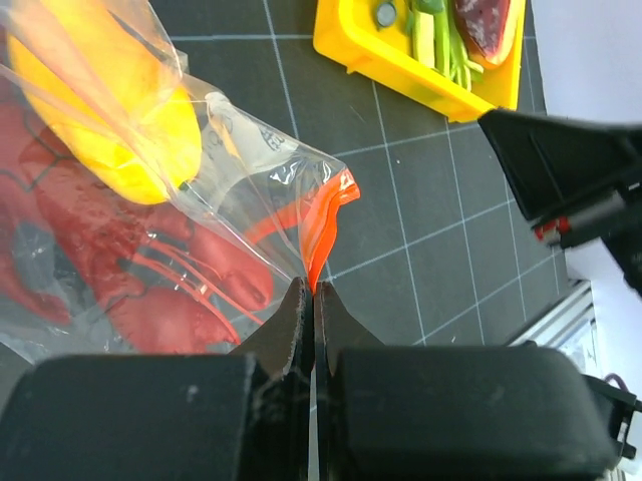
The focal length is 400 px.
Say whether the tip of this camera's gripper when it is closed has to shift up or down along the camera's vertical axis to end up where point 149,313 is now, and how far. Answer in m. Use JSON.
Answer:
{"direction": "down", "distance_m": 0.025}

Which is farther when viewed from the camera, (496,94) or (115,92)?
(496,94)

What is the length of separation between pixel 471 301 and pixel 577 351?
0.313 metres

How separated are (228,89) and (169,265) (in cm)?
15.0

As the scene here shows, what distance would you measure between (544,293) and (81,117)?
0.627m

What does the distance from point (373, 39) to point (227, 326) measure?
246mm

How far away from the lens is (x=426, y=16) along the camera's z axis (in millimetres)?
404

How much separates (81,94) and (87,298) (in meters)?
0.117

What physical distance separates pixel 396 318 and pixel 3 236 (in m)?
0.335

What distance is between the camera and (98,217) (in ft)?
0.752

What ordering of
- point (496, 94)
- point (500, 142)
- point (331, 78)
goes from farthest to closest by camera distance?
point (496, 94) → point (331, 78) → point (500, 142)

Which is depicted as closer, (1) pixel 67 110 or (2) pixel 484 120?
(1) pixel 67 110

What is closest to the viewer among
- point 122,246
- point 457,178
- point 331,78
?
point 122,246

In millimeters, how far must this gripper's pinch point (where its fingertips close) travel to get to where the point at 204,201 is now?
96

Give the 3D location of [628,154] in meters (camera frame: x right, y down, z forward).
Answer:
(0.161, -0.046, 0.205)

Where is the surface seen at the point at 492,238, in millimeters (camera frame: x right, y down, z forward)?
(222, -5, 513)

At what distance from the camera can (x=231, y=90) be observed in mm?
309

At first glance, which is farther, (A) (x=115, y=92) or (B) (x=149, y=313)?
(B) (x=149, y=313)

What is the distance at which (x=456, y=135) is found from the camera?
470 mm

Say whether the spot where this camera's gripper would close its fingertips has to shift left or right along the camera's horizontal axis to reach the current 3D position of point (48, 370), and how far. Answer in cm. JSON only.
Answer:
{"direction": "left", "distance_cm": 2.0}

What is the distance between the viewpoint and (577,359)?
654 millimetres

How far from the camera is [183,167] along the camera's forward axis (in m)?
0.205

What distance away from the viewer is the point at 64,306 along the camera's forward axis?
22.5 cm

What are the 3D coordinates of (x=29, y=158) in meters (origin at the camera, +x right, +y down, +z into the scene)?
(-0.163, -0.047, 0.217)

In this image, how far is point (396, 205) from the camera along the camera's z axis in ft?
1.358

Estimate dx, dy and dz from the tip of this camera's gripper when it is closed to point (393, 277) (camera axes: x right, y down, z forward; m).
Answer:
(0.078, 0.018, 0.263)

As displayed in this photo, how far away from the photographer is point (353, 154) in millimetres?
380
